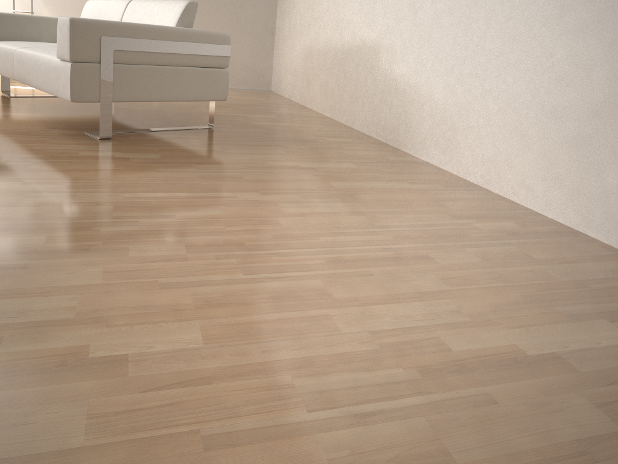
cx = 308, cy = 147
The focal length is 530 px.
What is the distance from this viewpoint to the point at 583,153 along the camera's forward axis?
1.84 m

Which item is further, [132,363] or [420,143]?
[420,143]

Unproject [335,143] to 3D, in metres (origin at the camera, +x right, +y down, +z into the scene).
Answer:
(0.16, -0.02, 3.08)

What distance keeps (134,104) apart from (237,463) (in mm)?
3507

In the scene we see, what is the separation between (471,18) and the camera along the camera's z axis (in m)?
2.47

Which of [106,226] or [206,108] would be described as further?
[206,108]

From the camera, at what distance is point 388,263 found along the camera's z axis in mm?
1419

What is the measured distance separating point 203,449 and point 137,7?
3052 millimetres

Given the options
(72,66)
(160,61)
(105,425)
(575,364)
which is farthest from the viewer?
(160,61)

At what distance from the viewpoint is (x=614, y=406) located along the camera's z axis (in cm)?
90

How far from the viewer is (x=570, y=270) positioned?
149cm

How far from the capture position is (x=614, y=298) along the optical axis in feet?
4.36

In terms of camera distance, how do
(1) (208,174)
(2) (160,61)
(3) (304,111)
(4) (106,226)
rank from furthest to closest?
(3) (304,111) > (2) (160,61) > (1) (208,174) > (4) (106,226)

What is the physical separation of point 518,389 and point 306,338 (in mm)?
388

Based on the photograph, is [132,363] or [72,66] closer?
[132,363]

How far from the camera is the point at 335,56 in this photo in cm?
408

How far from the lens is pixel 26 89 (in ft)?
13.7

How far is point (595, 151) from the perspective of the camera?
1.79 m

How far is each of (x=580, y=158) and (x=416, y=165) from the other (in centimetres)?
92

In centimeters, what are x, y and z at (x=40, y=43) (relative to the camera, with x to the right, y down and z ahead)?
(-175, -68, 345)

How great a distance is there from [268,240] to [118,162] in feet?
3.28

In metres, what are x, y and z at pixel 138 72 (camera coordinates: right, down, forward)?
(-0.86, -0.38, 2.67)

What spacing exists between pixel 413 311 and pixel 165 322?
53 centimetres
